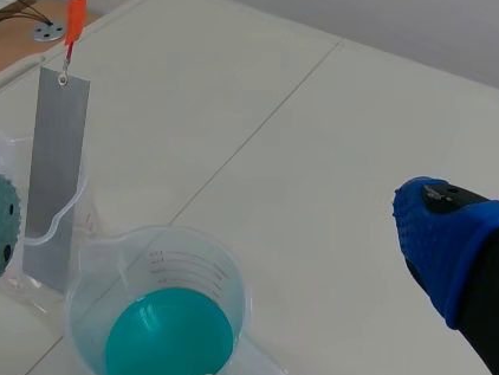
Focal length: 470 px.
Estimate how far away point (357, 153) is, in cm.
43.6
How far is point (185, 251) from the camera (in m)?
0.307
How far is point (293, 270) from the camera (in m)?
0.358
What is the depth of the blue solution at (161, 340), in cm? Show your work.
Real size ≈ 7.8 cm
Opposite edges: (104, 359), (225, 319)
Size in pixels = sqrt((225 - 104)^2 + (359 - 319)^2) = 127 px
Depth = focal length * real size / size in pixels = 470 * 7.8 / 127 = 28.9 cm
